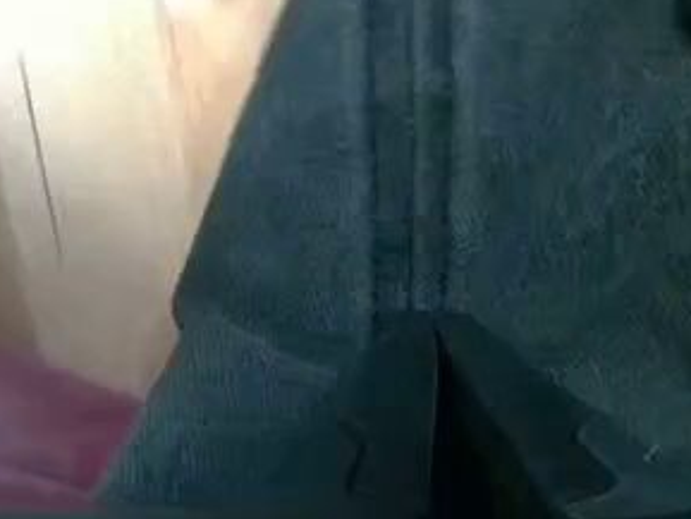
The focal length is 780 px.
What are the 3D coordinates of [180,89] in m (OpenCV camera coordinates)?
(-0.027, -0.028, 0.126)

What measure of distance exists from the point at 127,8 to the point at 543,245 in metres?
0.08

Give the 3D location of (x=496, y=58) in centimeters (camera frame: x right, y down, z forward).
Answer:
(2.0, -2.7, 10.2)

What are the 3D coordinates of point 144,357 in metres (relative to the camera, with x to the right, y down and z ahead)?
(-0.035, 0.017, 0.137)

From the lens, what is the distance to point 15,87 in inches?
5.60

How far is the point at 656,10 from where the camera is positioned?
97mm

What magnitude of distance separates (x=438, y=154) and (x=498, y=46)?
1.7 centimetres

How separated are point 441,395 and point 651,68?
51 millimetres

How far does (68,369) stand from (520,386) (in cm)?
9.7

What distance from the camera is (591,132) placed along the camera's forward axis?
3.99 inches

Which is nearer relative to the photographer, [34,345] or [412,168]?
[412,168]

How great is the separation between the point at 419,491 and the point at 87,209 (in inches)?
3.77

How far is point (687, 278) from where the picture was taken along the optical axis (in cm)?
10.4

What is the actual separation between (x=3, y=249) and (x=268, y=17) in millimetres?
71

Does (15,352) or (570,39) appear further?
(15,352)

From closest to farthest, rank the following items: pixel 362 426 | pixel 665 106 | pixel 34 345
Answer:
pixel 362 426 < pixel 665 106 < pixel 34 345

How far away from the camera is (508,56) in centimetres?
10.2

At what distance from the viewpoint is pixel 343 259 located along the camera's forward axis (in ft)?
0.37

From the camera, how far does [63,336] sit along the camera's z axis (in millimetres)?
145

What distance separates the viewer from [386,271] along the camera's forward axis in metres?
0.11

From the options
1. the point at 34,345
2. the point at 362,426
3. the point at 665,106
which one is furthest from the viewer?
the point at 34,345

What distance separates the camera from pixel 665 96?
98mm
